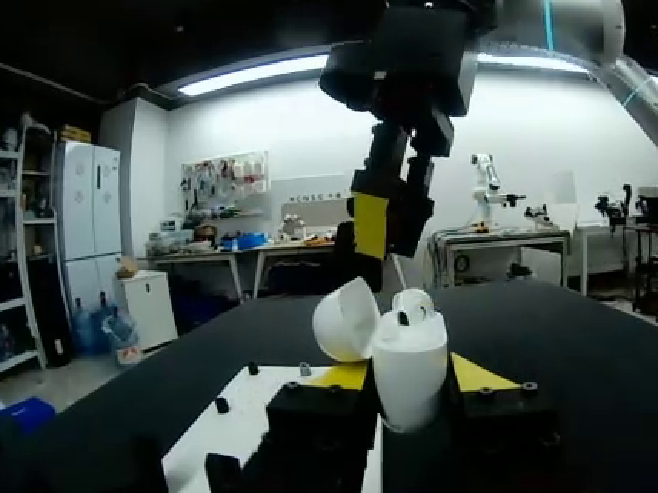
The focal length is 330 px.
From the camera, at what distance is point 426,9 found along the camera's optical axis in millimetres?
178

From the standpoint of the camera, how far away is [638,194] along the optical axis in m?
2.306

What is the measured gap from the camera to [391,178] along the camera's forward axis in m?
0.183

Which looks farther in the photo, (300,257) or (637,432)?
(300,257)

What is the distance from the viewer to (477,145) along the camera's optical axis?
2819 mm

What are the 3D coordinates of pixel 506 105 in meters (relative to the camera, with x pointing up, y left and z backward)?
(1.479, -1.748, -2.732)

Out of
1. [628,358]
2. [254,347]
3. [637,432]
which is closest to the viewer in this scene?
[637,432]

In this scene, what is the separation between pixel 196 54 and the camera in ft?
9.809

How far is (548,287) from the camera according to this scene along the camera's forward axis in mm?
536

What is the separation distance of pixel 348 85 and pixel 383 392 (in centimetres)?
19.7

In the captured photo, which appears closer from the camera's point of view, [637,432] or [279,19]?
[637,432]

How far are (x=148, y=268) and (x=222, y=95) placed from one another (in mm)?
2099

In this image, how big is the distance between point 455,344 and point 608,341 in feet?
0.636

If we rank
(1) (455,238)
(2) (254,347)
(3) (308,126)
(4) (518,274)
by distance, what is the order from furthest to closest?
(3) (308,126) → (4) (518,274) → (1) (455,238) → (2) (254,347)

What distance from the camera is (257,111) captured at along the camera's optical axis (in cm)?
335.1

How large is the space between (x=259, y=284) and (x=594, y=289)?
346.8 cm

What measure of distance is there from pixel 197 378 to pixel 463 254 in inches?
102.41

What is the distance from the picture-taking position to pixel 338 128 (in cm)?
314.3

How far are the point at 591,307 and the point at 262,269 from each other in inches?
107.44

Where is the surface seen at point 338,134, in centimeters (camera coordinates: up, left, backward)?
(112.2, -6.6, -314.4)

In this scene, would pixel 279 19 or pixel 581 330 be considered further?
pixel 279 19

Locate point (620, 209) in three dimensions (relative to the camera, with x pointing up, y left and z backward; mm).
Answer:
(317, -2510, -1979)

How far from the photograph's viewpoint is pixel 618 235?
251.3 cm
